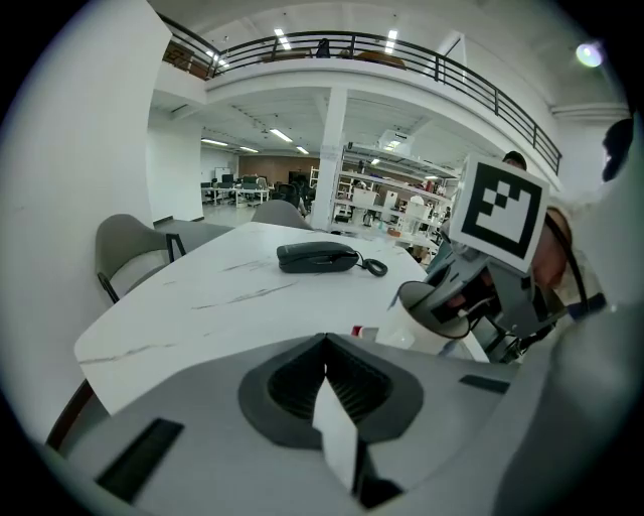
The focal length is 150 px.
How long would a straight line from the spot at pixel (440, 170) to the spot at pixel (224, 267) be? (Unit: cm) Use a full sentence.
The spot at pixel (440, 170) and the spot at pixel (224, 267) are 275.2 centimetres apart.

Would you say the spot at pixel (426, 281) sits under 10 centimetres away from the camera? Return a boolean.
False

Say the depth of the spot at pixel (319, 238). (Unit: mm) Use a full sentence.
From the viewpoint of this photo, the spot at pixel (319, 238) is 571 millimetres away.

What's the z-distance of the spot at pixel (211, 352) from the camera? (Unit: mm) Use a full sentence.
The z-distance from the camera to the spot at pixel (211, 352) is 150 millimetres.

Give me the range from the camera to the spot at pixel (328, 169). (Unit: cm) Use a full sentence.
The spot at pixel (328, 169) is at a depth of 193.0 centimetres.

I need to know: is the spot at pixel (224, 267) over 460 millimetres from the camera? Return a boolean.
False

